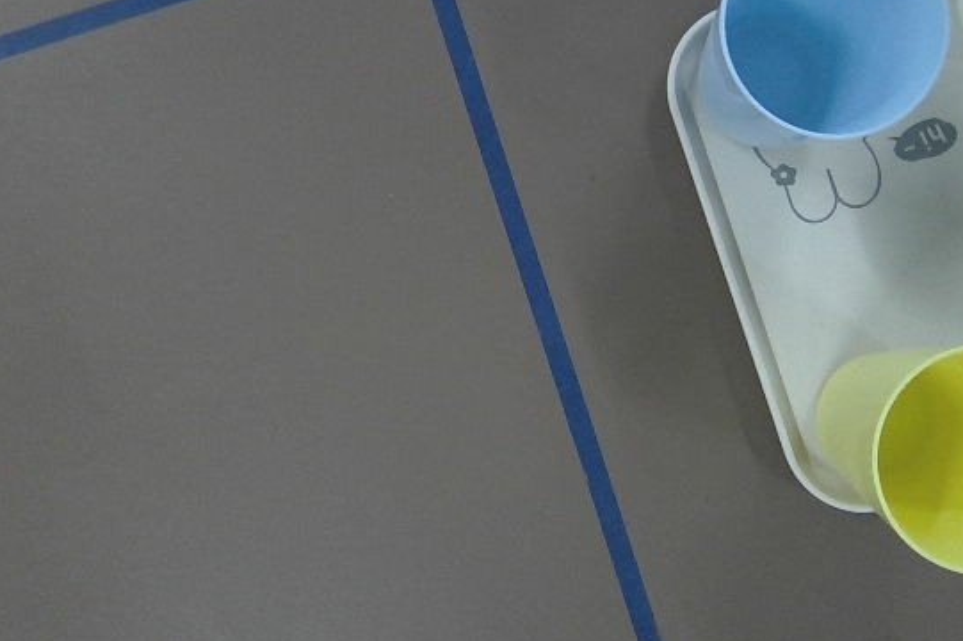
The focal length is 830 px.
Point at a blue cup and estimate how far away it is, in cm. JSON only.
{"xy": [830, 25], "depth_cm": 33.7}
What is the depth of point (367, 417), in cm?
35.5
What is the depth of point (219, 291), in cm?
35.5
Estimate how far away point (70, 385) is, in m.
0.353
